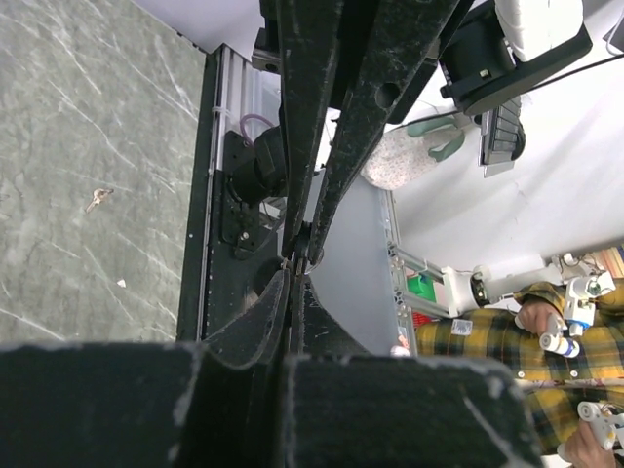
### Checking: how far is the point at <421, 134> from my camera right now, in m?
I'd estimate 0.887 m.

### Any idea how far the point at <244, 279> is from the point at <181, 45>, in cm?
Around 39.6 cm, point to point.

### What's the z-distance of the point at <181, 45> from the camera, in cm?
Its depth is about 61.8 cm.

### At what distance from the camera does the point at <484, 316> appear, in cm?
Around 103.3 cm.

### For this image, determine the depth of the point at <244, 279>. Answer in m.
Approximately 0.557 m.

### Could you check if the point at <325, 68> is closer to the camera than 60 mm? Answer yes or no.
no

